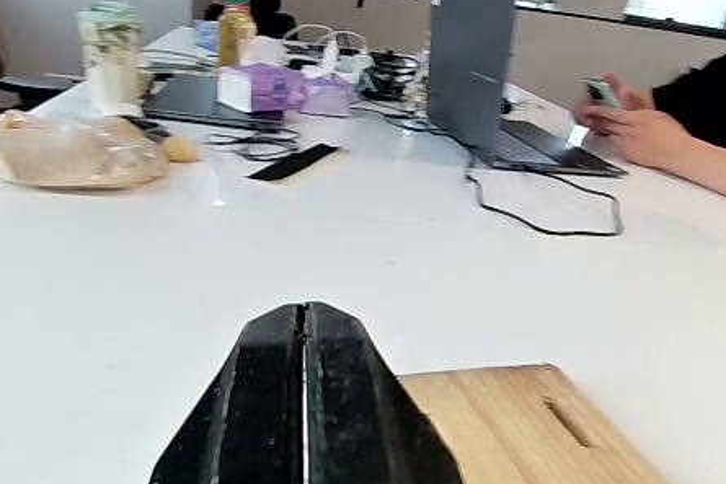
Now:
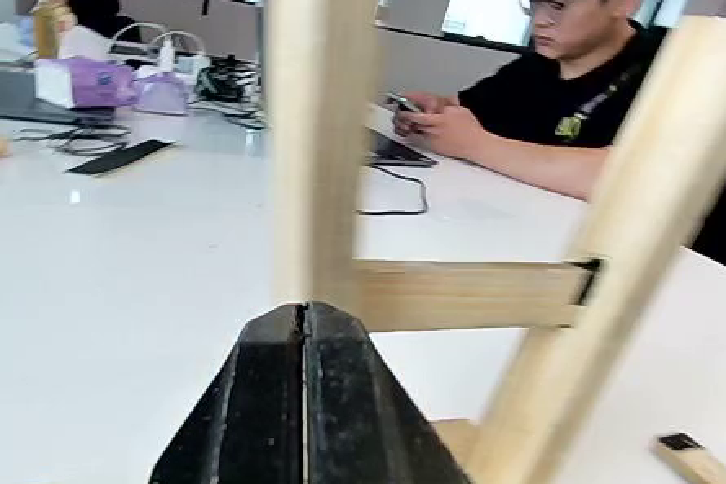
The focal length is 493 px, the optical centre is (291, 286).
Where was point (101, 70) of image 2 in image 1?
[278, 76]
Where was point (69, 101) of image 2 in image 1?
[247, 106]
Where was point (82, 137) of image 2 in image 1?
[258, 142]
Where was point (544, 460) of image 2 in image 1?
out of view
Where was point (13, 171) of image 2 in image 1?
[202, 176]
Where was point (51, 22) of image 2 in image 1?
[234, 29]
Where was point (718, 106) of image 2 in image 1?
out of view
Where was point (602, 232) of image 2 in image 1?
out of view
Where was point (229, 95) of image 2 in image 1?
[389, 94]
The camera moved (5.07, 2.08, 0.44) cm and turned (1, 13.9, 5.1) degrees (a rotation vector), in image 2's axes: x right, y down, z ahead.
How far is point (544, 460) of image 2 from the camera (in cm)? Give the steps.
Same point in image 1: out of view, so can't triangulate
Depth by eye ≈ 20.5 cm
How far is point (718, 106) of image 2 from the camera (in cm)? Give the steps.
Same point in image 1: out of view, so can't triangulate
Depth by eye ≈ 16.3 cm
